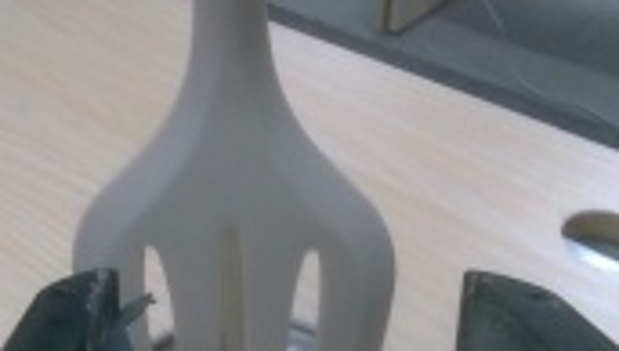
### What's the distance to the surface at (70, 56) from the camera position? (in inches) Tell me briefly.
Maybe 23.1 in.

### How far apart, point to point, are the surface at (70, 56) and the surface at (12, 168)? (in inches) Tell me briefly.
Somewhere around 5.4 in.

### I'd like to know which is nearer the camera: the surface at (226, 233) or the surface at (12, 168). Tell me briefly.
Going with the surface at (226, 233).

### Of the surface at (407, 240) and the surface at (27, 124), which sits deeper in the scene? Answer in a sentence.
It would be the surface at (27, 124).

